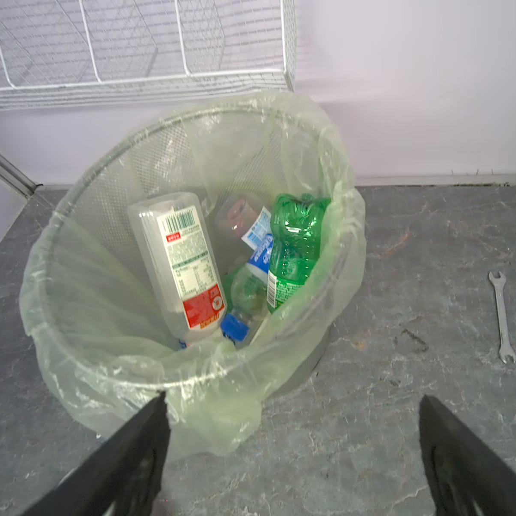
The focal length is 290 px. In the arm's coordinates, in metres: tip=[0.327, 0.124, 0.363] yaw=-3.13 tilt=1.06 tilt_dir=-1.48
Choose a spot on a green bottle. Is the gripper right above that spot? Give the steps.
Green bottle: at (298, 213)
Spot straight below the gripper: (326, 443)
Error right in the image: about -0.006 m
Error up in the image: about 0.168 m
Image right, in the arm's axes = (cos(yaw), sin(yaw)) = (cos(-3.13), sin(-3.13)) = (-1.000, -0.012)
Image up, in the arm's axes = (-sin(yaw), cos(yaw)) = (0.012, -1.000)
Move = error right * image right + error up * image up = -0.006 * (-1.000, -0.012) + 0.168 * (0.012, -1.000) = (0.008, -0.168) m
Goal = tip + move = (0.327, 0.124) + (0.008, -0.168) = (0.335, -0.044) m
Length of the move = sqrt(0.008^2 + (-0.168)^2) = 0.168 m
Lined up (within 0.02 m)? 0.168 >= 0.02, so no
